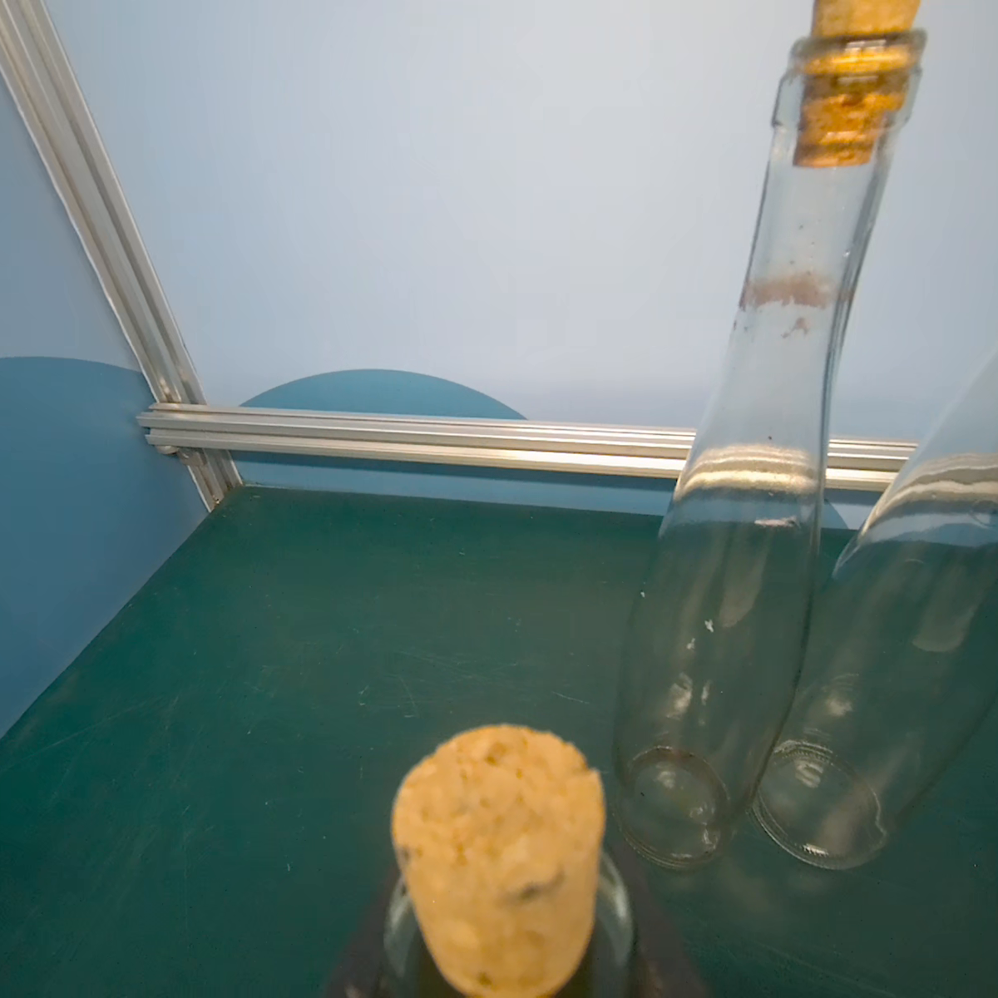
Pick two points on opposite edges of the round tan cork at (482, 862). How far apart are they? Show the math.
Actual size ≈ 2.6 cm
Opposite edges: (399, 862), (598, 862)
Apparent size = 598 - 399 = 199 px
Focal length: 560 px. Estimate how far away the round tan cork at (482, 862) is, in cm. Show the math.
Depth = focal length * actual size / apparent size = 560 * 2.6 / 199 = 7.3 cm
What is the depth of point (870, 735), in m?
0.23
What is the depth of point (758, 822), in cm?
31.0
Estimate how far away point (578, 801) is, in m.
0.08
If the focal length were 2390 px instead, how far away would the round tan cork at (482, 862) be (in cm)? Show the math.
Depth = focal length * actual size / apparent size = 2390 * 2.6 / 199 = 31.2 cm
